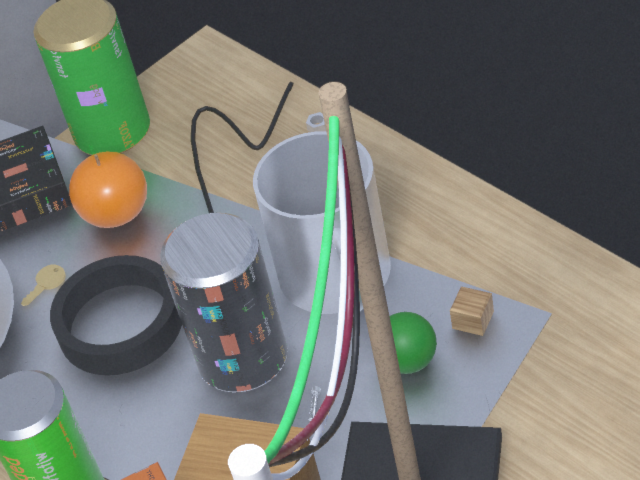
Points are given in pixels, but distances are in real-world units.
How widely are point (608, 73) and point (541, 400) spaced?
1609 mm

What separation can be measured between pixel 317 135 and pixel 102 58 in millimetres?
204

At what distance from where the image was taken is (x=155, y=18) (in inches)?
112.45

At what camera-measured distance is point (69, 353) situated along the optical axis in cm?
111.3

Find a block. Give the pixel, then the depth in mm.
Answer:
(471, 311), 1072 mm

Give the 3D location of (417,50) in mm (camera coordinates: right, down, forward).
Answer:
(170, -330, 2683)

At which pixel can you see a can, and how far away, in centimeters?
[92, 75], 120.2 centimeters

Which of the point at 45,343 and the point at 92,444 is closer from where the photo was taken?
the point at 92,444

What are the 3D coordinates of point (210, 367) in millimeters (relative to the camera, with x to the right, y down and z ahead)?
(-76, 88, 1066)

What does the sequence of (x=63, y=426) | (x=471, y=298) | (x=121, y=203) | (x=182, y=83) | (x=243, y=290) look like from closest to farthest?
1. (x=63, y=426)
2. (x=243, y=290)
3. (x=471, y=298)
4. (x=121, y=203)
5. (x=182, y=83)

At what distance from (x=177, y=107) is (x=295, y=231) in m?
0.284

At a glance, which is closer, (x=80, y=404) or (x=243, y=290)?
(x=243, y=290)

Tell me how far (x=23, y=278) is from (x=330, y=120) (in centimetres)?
52.5

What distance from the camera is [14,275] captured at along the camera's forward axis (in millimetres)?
1196

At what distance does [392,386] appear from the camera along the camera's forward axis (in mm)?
885

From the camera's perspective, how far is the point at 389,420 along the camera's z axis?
91.2 centimetres

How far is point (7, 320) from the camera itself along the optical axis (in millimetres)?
1135

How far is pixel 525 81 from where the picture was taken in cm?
258.7

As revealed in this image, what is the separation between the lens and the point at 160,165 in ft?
4.121
